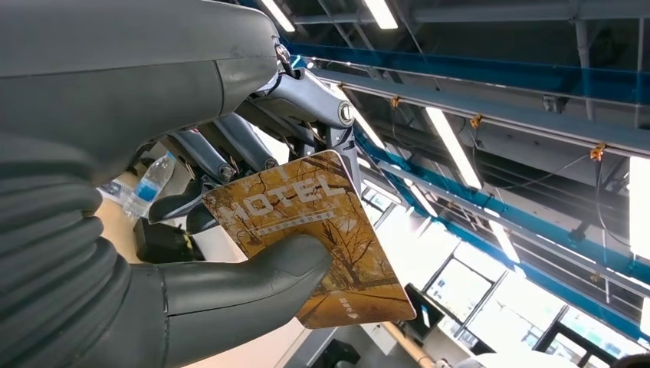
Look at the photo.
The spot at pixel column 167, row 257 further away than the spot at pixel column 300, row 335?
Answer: yes
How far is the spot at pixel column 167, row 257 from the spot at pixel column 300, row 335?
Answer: approximately 432 millimeters
